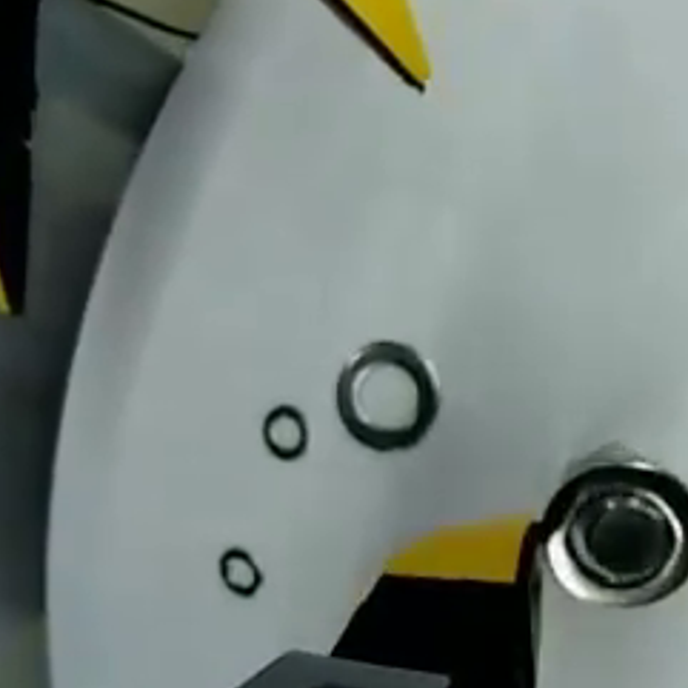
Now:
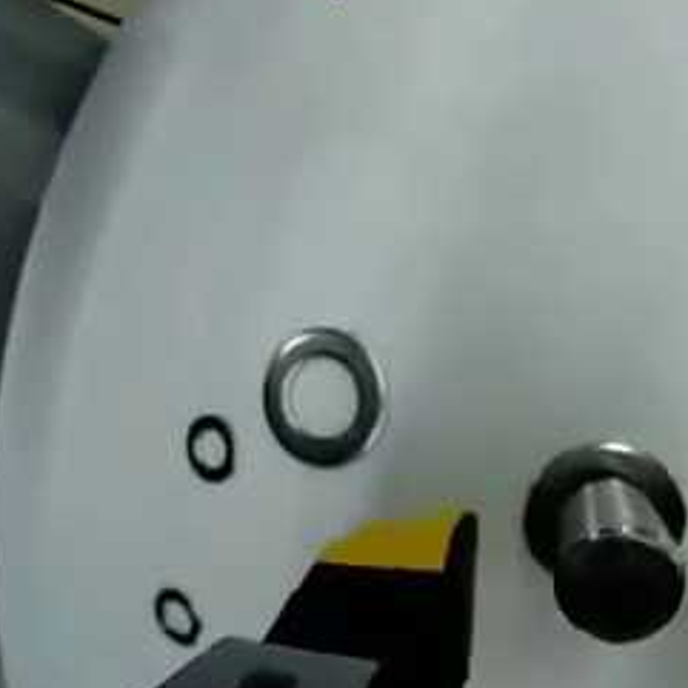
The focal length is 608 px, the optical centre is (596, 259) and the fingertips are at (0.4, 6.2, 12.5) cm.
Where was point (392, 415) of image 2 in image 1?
[446, 411]
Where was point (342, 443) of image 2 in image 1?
[403, 434]
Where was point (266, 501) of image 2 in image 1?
[334, 477]
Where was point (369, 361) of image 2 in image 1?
[429, 369]
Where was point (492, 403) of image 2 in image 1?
[529, 407]
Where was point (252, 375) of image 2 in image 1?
[326, 375]
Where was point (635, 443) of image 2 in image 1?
[650, 451]
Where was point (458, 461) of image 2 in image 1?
[500, 451]
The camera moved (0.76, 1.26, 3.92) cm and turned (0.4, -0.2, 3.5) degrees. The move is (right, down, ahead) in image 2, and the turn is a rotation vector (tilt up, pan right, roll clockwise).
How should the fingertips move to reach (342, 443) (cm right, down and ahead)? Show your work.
In image 1: (403, 434)
Lens distortion: too large to triangulate
Estimated depth ≈ 13.9 cm
Right of the camera ≈ -6.4 cm
Down from the camera ≈ 4.7 cm
From the fingertips = (right, down, depth) - fingertips = (-6.4, 4.7, 13.9) - (0.4, 6.2, 12.5) = (-6.8, -1.5, 1.4) cm
Between the fingers? no
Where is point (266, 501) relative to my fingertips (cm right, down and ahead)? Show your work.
In image 1: (334, 477)
Lens distortion: too large to triangulate
Estimated depth ≈ 13.4 cm
Right of the camera ≈ -8.7 cm
Down from the camera ≈ 6.4 cm
From the fingertips = (right, down, depth) - fingertips = (-8.7, 6.4, 13.4) - (0.4, 6.2, 12.5) = (-9.1, 0.2, 0.9) cm
Between the fingers? no
